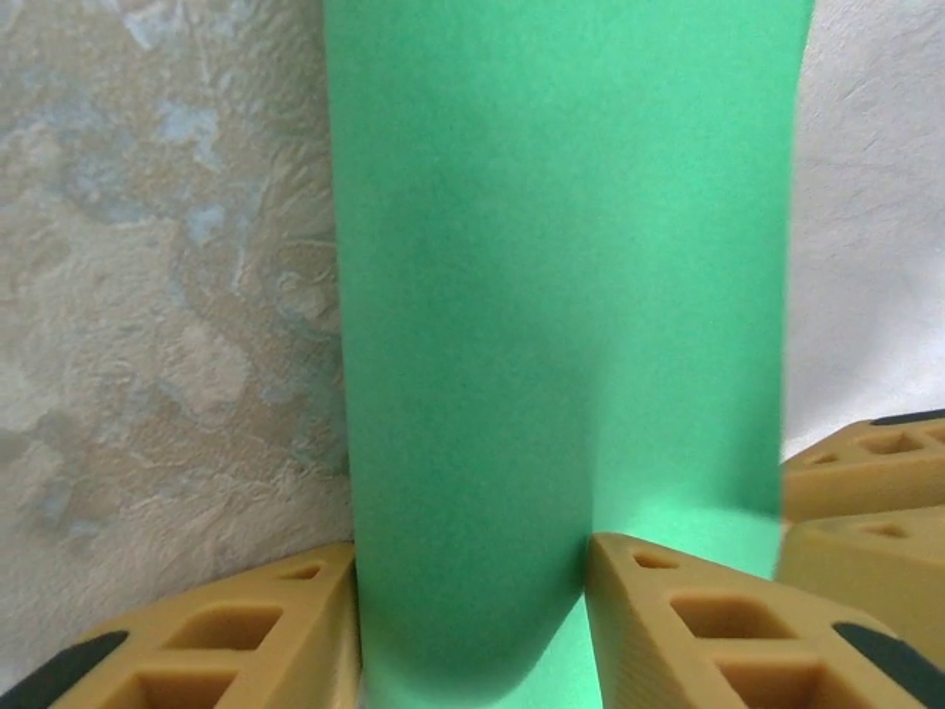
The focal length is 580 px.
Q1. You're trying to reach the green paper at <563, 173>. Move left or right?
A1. right

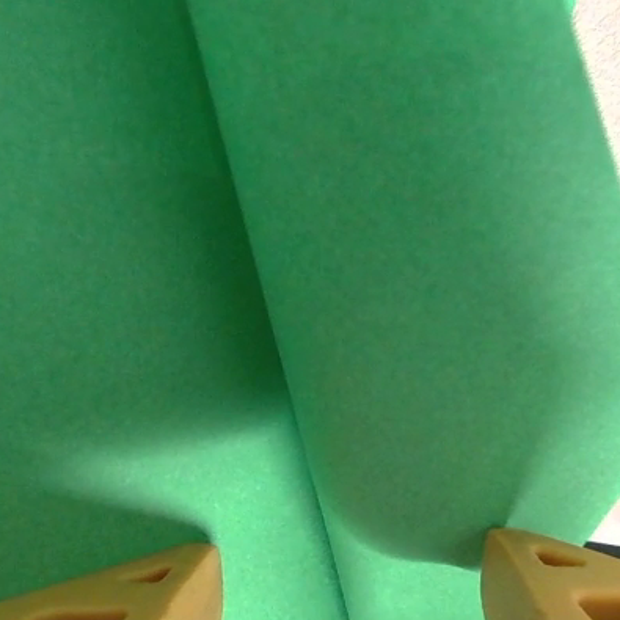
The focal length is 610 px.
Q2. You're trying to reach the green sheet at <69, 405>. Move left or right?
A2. left

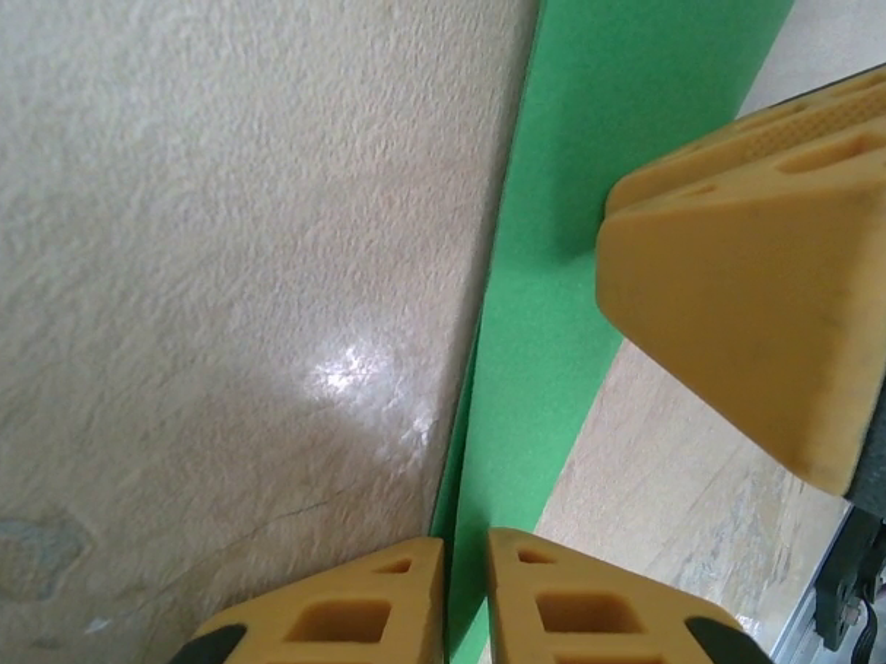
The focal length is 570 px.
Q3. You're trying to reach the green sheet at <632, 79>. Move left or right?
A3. right

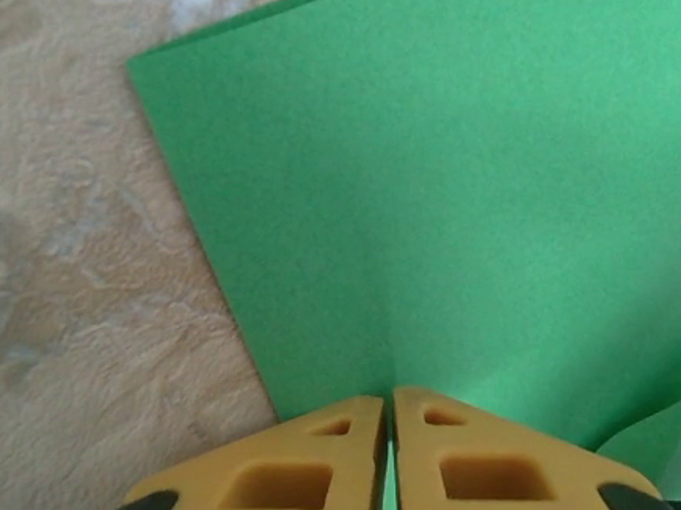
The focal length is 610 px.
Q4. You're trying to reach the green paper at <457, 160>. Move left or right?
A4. right

